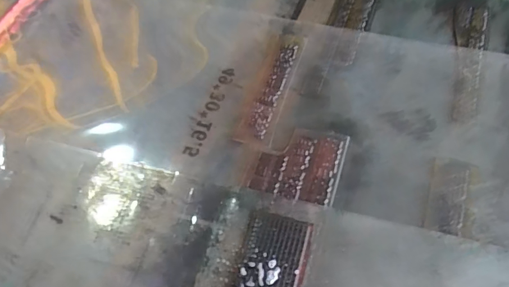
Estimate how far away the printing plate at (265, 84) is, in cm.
53.7
